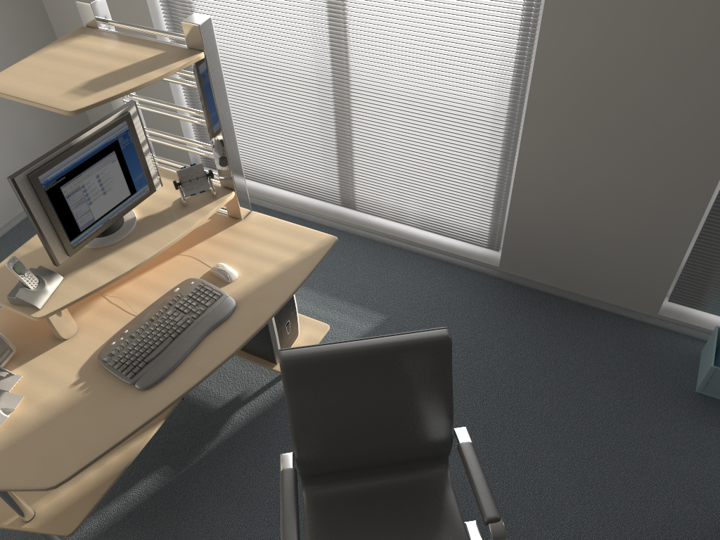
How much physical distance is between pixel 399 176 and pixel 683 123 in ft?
4.52

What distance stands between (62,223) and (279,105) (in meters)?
1.56

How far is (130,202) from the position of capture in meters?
2.33

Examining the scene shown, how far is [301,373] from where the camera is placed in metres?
1.73

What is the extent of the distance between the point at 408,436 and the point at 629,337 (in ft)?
5.40

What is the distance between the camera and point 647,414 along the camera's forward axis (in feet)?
8.93

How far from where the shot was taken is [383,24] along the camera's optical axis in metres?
2.76

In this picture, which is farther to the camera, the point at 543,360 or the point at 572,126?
the point at 543,360

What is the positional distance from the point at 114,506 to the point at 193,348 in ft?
2.91

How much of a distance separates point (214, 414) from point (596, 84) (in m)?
2.12

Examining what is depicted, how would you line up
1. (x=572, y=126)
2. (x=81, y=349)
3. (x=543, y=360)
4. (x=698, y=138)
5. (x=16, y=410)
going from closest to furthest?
(x=16, y=410) < (x=81, y=349) < (x=698, y=138) < (x=572, y=126) < (x=543, y=360)

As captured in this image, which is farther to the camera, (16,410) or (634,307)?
(634,307)

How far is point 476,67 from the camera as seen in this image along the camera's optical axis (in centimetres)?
270

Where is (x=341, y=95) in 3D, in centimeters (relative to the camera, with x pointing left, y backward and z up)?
(9, -312, 87)

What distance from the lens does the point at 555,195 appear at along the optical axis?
2863 millimetres

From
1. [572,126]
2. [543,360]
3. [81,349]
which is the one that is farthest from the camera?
[543,360]

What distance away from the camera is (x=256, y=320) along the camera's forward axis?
2.22 metres

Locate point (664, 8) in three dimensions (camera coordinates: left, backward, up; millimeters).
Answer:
(-1058, -2164, 907)

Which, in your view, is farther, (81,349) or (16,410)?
(81,349)

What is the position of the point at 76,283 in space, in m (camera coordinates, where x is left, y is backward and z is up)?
(0.98, -2.16, -0.05)

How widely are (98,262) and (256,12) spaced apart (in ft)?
5.03

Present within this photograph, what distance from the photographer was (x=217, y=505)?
2.50 m

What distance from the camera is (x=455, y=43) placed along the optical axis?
266 centimetres
